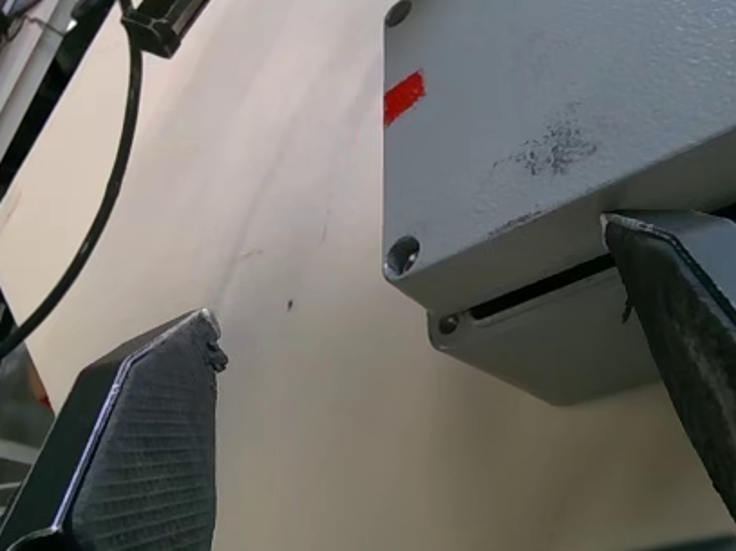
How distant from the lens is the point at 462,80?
0.416 ft

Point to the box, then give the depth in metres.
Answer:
(608, 93), 0.102 metres

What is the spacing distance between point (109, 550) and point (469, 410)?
104 millimetres

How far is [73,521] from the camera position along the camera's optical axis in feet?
0.213

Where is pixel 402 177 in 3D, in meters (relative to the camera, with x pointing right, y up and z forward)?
(0.006, 0.018, 0.127)

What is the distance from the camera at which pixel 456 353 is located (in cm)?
12.8

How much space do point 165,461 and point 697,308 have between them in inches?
2.42

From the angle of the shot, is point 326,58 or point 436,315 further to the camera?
point 326,58

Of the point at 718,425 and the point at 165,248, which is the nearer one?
the point at 718,425

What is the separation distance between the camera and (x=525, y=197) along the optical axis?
4.12 inches

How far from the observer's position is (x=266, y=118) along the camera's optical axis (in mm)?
293

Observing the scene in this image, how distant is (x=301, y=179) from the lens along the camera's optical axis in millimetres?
256

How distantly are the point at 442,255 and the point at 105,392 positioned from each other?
5.5 cm

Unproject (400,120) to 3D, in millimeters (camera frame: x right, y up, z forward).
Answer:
(6, 30, 134)

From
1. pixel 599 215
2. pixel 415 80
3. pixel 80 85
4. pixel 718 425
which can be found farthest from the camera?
pixel 80 85

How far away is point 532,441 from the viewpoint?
5.84 inches

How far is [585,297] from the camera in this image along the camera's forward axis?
0.373ft

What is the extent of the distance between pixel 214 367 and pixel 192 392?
13 millimetres
